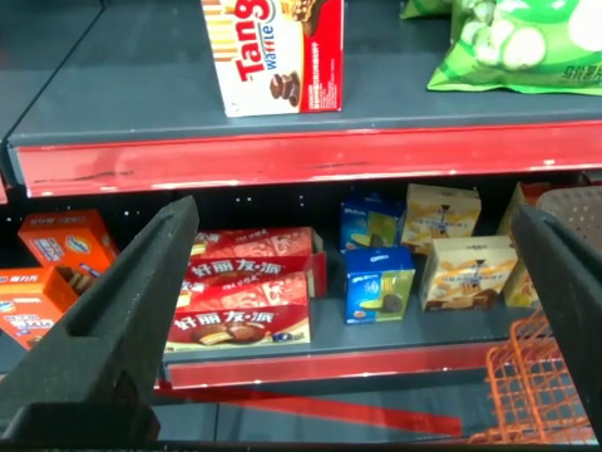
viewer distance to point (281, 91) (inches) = 12.0
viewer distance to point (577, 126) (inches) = 12.2
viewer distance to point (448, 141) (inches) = 12.1
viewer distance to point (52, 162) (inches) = 12.5
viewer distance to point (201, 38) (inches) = 16.7
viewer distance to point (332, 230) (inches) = 29.4
